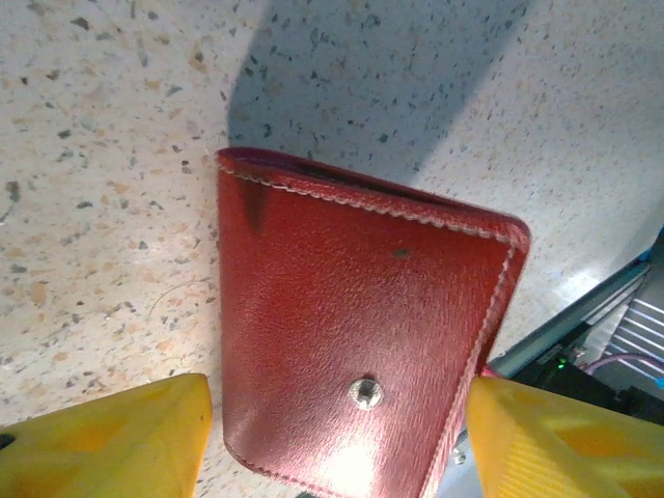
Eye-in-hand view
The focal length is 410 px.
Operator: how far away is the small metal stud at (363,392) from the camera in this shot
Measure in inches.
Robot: It's 4.2 inches away.
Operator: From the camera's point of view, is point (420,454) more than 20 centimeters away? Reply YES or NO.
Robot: NO.
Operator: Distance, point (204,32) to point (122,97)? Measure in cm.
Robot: roughly 2.3 centimeters
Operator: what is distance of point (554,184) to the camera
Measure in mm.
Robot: Around 248 millimeters.
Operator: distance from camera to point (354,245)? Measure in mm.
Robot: That's 90 millimeters.
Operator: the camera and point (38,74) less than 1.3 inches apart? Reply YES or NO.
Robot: NO.
